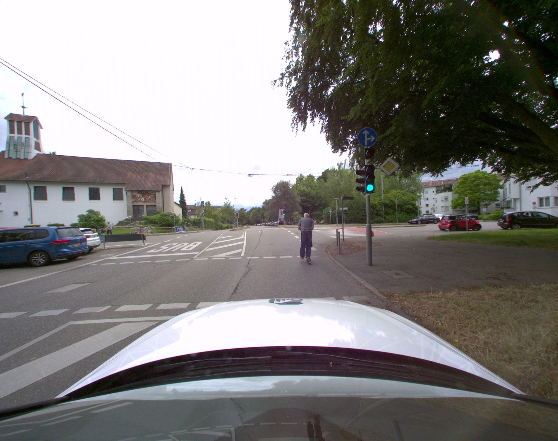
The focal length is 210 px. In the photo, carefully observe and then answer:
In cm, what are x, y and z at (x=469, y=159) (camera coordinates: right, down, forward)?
(922, -294, 1032)

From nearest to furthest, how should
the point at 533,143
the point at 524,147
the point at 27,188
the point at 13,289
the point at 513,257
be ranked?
the point at 13,289 < the point at 513,257 < the point at 533,143 < the point at 524,147 < the point at 27,188

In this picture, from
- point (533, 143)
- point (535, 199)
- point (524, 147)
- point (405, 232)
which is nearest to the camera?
point (533, 143)

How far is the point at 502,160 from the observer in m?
11.9

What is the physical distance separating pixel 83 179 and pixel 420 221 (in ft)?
181

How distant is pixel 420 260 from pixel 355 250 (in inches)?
124

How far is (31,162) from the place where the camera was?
35.3m

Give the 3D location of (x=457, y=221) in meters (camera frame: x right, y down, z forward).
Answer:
(15.65, 0.19, 18.69)

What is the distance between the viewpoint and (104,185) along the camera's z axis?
36.4 metres

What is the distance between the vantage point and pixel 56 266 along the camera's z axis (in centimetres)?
844

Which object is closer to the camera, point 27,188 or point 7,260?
point 7,260

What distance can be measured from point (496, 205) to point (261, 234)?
215 feet

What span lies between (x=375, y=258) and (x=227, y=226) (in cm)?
4834

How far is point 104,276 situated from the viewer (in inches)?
244

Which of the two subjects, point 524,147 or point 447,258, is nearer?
point 447,258

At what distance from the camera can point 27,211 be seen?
32389mm

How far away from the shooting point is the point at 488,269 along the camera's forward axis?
5131 mm

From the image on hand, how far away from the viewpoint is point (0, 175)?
3142 cm

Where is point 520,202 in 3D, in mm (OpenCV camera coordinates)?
(37062, -2577, 32603)

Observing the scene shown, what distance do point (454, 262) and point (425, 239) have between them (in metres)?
6.20

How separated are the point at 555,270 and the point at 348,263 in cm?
459

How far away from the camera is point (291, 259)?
8.05m

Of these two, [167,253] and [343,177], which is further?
[343,177]
